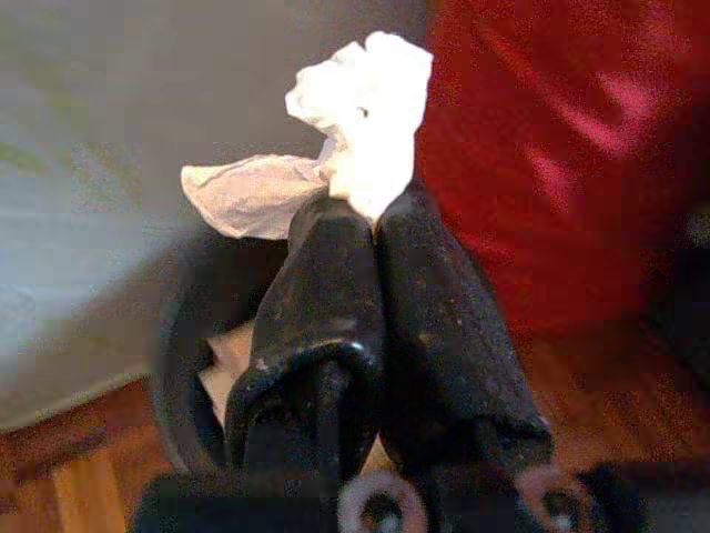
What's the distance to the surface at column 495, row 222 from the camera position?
35.3cm
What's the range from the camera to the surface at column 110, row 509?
57.6cm
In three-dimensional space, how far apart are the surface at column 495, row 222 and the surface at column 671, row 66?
15.4cm
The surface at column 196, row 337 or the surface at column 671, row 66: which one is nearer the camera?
The surface at column 671, row 66
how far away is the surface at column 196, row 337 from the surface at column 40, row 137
21.1cm
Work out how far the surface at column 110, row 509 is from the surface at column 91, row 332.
27.4cm
